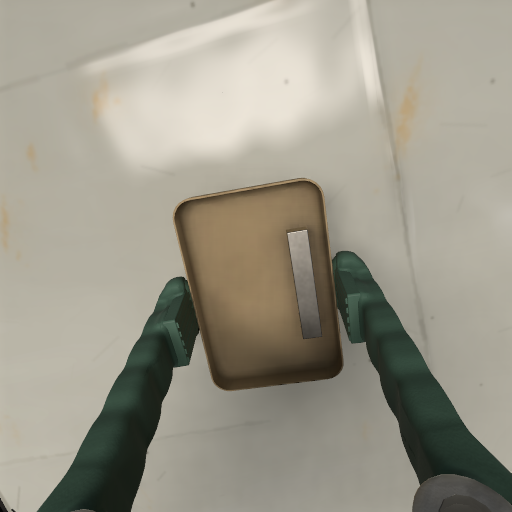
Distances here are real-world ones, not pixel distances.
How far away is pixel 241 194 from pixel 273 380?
0.348ft

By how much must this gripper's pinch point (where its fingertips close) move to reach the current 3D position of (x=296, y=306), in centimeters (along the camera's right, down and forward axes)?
(1.9, 0.8, 0.6)

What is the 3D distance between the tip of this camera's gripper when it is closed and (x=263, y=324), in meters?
0.021

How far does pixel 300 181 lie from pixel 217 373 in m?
0.119

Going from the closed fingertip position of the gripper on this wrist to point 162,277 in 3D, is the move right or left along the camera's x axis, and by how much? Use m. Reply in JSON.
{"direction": "left", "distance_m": 0.071}

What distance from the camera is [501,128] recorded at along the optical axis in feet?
0.634

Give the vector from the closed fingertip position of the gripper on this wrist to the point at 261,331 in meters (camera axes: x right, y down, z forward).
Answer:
(-0.001, 0.024, 0.011)

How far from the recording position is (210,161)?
0.674 feet

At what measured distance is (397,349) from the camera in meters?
0.101

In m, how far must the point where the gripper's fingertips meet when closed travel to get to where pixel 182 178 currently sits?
0.094

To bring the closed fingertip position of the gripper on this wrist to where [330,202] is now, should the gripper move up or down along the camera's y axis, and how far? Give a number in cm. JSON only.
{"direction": "up", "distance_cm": 5.5}

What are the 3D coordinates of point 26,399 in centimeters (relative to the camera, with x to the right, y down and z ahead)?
(-18.7, 11.7, 26.2)

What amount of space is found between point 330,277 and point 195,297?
72 millimetres

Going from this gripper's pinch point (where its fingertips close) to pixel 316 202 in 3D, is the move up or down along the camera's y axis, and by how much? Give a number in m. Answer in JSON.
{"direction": "up", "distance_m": 0.047}

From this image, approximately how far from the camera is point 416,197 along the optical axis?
206 mm

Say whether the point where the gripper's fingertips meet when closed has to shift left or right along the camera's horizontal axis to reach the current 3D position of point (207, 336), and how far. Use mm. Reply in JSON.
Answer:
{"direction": "left", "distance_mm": 32}

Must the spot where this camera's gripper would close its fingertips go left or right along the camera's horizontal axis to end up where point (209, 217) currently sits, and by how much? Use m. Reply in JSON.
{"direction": "left", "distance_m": 0.029}

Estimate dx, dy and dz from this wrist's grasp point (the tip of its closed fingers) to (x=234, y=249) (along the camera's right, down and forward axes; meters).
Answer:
(-0.016, -0.024, -0.002)

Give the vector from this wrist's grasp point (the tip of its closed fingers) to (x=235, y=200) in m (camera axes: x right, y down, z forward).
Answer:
(-0.015, -0.049, -0.009)

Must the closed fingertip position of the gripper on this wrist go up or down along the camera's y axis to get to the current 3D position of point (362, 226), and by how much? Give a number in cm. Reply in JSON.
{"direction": "up", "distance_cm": 4.0}
